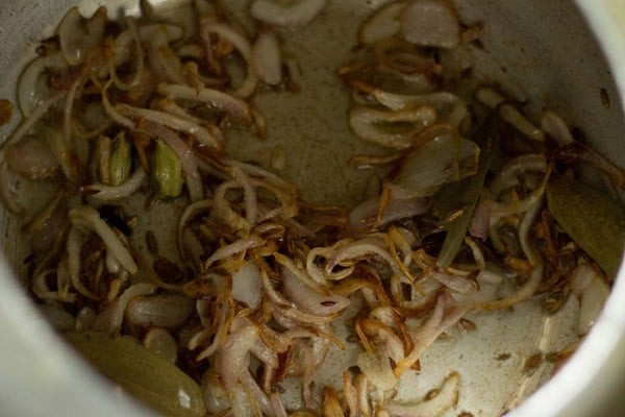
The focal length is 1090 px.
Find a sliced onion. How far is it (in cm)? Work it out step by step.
Position in the image: (173, 124)
Edge pixels: (117, 104), (223, 144)
Span in pixels = √((223 − 117)² + (144 − 104)²) = 113 px
Real span ≈ 2.9 cm
Distance from the camera = focal length × real span / span in pixels = 1090 × 2.9 / 113 = 28.0 cm
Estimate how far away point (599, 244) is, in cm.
26.8
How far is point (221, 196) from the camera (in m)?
0.274
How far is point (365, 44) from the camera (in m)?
0.296
